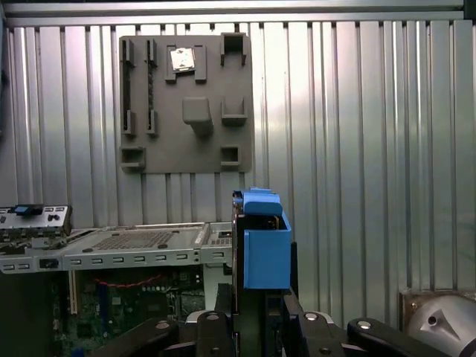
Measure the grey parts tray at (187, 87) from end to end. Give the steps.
True span ~ 21.6 cm
Endpoints: (184, 35), (186, 172)
Span in pixels = sqrt((186 - 184)**2 + (172 - 35)**2) = 137 px
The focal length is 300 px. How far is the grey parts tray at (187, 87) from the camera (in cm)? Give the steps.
Distance from the camera = focal length * true span / span in pixels = 300 * 21.6 / 137 = 47.3 cm
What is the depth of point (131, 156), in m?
0.445
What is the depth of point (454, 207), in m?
0.495
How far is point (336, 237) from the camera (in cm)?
48.9
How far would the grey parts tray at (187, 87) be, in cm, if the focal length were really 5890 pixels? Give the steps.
Distance from the camera = focal length * true span / span in pixels = 5890 * 21.6 / 137 = 928.6 cm
